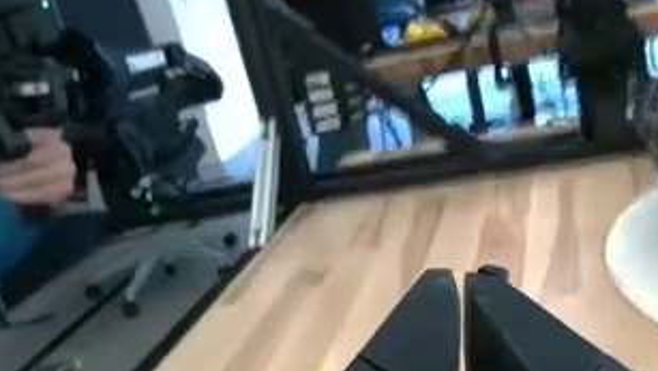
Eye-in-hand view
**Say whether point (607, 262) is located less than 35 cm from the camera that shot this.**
no

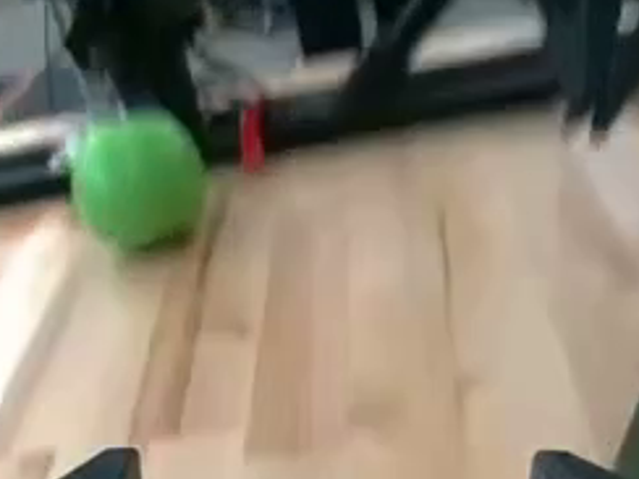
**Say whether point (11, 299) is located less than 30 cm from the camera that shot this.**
no

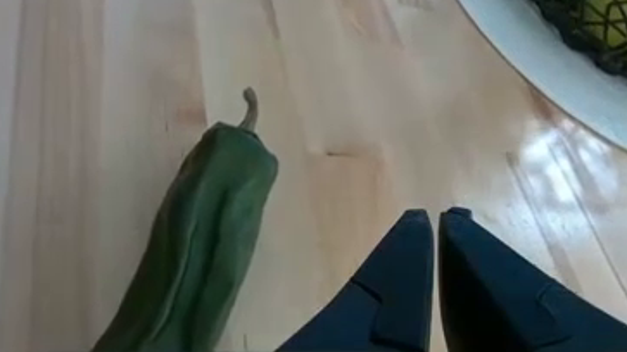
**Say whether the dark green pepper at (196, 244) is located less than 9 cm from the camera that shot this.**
no

